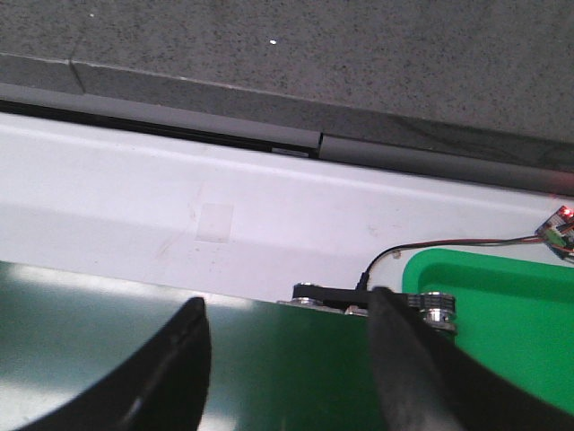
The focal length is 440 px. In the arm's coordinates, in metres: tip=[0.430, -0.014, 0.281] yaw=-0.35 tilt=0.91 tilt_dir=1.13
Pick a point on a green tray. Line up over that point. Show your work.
Green tray: pixel (515, 304)
Going straight down, the gripper lands at: (260, 414)
Gap right in the picture ~ 0.223 m
Gap up in the picture ~ 0.092 m
Picture right, in the arm's axes = (cos(yaw), sin(yaw)) = (cos(-0.35), sin(-0.35)) = (0.939, -0.343)
Picture up, in the arm's axes = (-sin(yaw), cos(yaw)) = (0.343, 0.939)
Move = gap right * picture right + gap up * picture up = 0.223 * (0.939, -0.343) + 0.092 * (0.343, 0.939) = (0.241, 0.010) m
Target = tip + move = (0.430, -0.014) + (0.241, 0.010) = (0.671, -0.004) m
Length of the move = sqrt(0.241**2 + 0.010**2) = 0.241 m
Lined up to begin with (within 0.02 m)? 0.241 >= 0.02, so no
